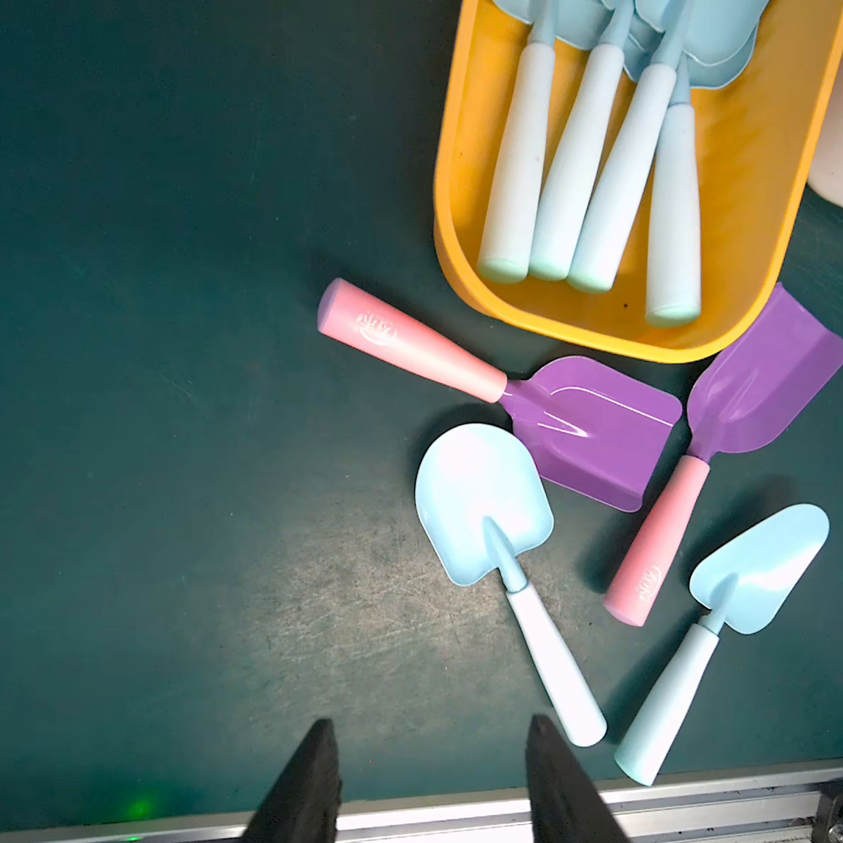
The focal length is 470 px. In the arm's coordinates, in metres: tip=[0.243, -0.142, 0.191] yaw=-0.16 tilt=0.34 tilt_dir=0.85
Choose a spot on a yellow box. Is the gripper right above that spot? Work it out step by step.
Yellow box: pixel (761, 118)
Going straight down, the gripper lands at: (375, 477)
Error right in the picture ≈ 0.187 m
Error up in the picture ≈ 0.171 m
Picture right, in the arm's axes = (cos(yaw), sin(yaw)) = (cos(-0.16), sin(-0.16)) = (0.987, -0.159)
Picture up, in the arm's axes = (-sin(yaw), cos(yaw)) = (0.159, 0.987)
Move = error right × picture right + error up × picture up = 0.187 × (0.987, -0.159) + 0.171 × (0.159, 0.987) = (0.212, 0.139) m
Target = tip + move = (0.243, -0.142) + (0.212, 0.139) = (0.455, -0.003) m
Distance to move = √(0.212² + 0.139²) = 0.254 m
Lined up (within 0.02 m)? 0.254 ≥ 0.02, so no
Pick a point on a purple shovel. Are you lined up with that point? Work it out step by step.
Purple shovel: pixel (761, 381)
Going straight down, the gripper lands at: (375, 477)
Error right in the picture ≈ 0.239 m
Error up in the picture ≈ 0.050 m
Picture right, in the arm's axes = (cos(yaw), sin(yaw)) = (cos(-0.16), sin(-0.16)) = (0.987, -0.159)
Picture up, in the arm's axes = (-sin(yaw), cos(yaw)) = (0.159, 0.987)
Move = error right × picture right + error up × picture up = 0.239 × (0.987, -0.159) + 0.050 × (0.159, 0.987) = (0.244, 0.011) m
Target = tip + move = (0.243, -0.142) + (0.244, 0.011) = (0.487, -0.131) m
Distance to move = √(0.244² + 0.011²) = 0.244 m
Lined up (within 0.02 m)? 0.244 ≥ 0.02, so no
